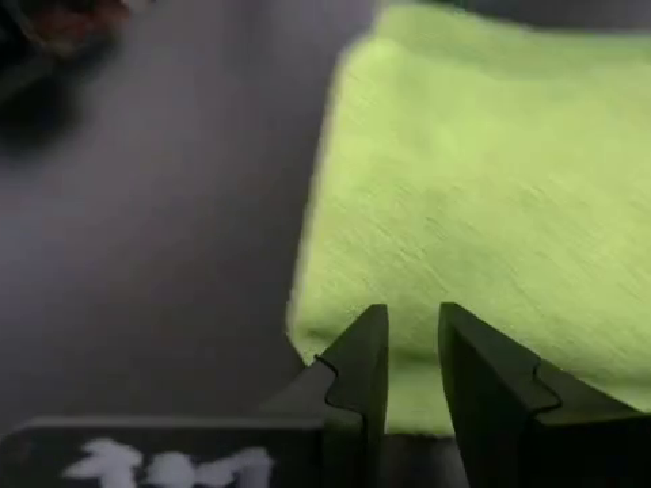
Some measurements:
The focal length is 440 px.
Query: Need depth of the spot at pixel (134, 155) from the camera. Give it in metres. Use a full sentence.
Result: The estimated depth of the spot at pixel (134, 155) from the camera is 0.18 m.
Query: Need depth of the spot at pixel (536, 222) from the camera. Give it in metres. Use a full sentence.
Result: The estimated depth of the spot at pixel (536, 222) from the camera is 0.13 m.
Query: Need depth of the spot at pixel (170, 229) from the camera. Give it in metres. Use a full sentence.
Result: The estimated depth of the spot at pixel (170, 229) from the camera is 0.16 m.
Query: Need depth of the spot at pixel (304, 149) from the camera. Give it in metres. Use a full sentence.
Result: The estimated depth of the spot at pixel (304, 149) from the camera is 0.18 m.
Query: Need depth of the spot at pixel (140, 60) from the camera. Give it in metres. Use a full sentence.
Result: The estimated depth of the spot at pixel (140, 60) from the camera is 0.21 m.
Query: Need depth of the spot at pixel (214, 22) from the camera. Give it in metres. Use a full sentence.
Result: The estimated depth of the spot at pixel (214, 22) from the camera is 0.23 m.
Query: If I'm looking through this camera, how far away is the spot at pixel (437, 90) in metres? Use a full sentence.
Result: From where the picture was taken, the spot at pixel (437, 90) is about 0.16 m away.
